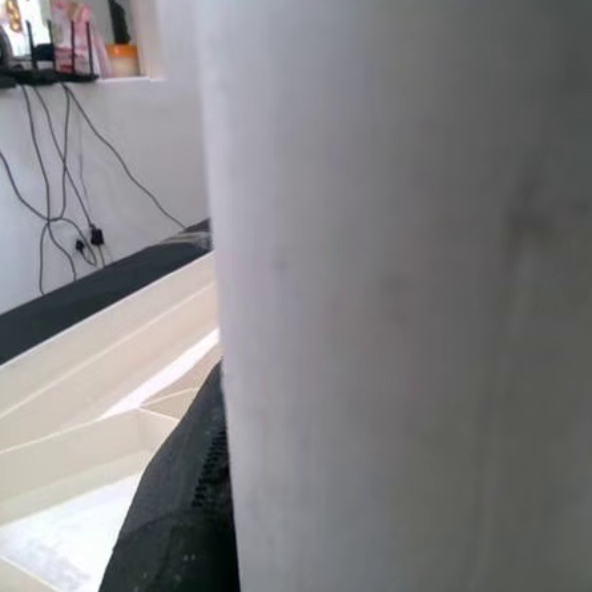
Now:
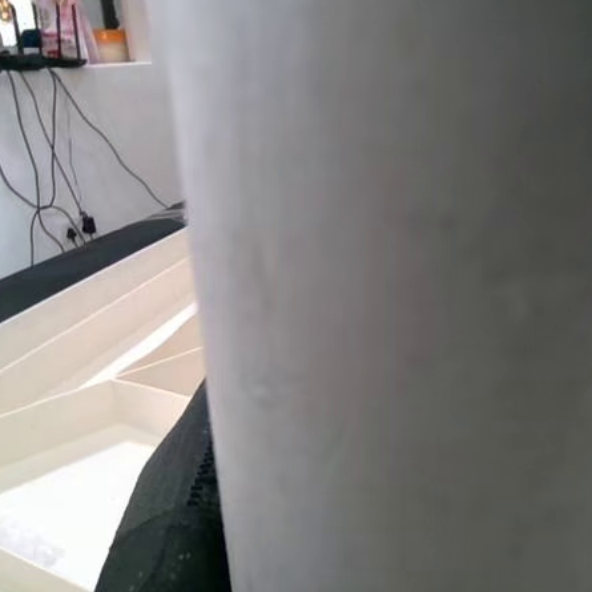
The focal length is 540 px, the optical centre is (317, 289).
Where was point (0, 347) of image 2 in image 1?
[32, 372]
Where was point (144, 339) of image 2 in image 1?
[167, 364]
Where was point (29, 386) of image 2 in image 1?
[60, 410]
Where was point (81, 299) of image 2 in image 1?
[107, 324]
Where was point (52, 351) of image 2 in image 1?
[81, 376]
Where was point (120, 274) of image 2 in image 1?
[143, 299]
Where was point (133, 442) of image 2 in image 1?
hidden
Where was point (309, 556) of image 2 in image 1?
out of view
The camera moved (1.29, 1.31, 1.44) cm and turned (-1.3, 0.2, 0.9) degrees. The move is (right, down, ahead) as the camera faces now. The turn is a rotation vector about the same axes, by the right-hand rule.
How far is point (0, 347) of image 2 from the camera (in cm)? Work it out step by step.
Same point in image 1: (32, 372)
Lens distortion: small
With the camera's turn undone = (32, 372) rotated by (1.3, -0.2, -0.9) degrees = (32, 364)
Disparity in x = 32 − 0 = 32 px
Pixels from centre = 32 − 317 = -285 px
Depth = (focal length × move right − pixels from centre × move ahead) / disparity = (540 × 1.29 − (-285) × 1.44) / 32 = (696.6 − (-410.4)) / 32 = 1107 / 32 = 34.6 cm
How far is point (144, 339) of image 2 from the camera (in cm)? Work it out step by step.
Same point in image 1: (167, 364)
Lens distortion: small
With the camera's turn undone = (167, 364) rotated by (1.3, -0.2, -0.9) degrees = (167, 354)
Disparity in x = 167 − 144 = 23 px
Pixels from centre = 167 − 317 = -150 px
Depth = (focal length × move right − pixels from centre × move ahead) / disparity = (540 × 1.29 − (-150) × 1.44) / 23 = (696.6 − (-216)) / 23 = 912.6 / 23 = 39.7 cm
